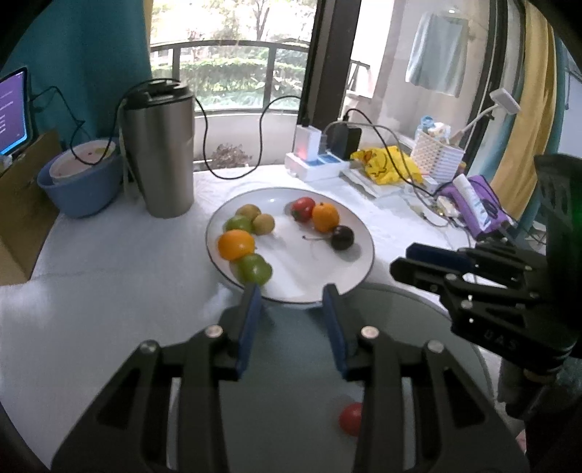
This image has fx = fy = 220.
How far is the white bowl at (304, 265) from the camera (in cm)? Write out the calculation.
Physical size ~ 17.1 cm
Opposite edges: (206, 231), (373, 259)
Apparent size = sqrt((373 - 206)**2 + (259 - 231)**2) = 169 px
Distance from the camera = focal length * physical size / apparent size = 220 * 17.1 / 169 = 22.3 cm
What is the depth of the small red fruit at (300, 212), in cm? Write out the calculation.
Physical size ~ 3.2 cm
Opposite edges: (298, 221), (306, 197)
Apparent size = sqrt((306 - 298)**2 + (221 - 197)**2) = 25 px
Distance from the camera = focal length * physical size / apparent size = 220 * 3.2 / 25 = 28.2 cm
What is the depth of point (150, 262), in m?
0.207
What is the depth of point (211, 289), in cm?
20.1
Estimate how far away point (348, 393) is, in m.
0.140
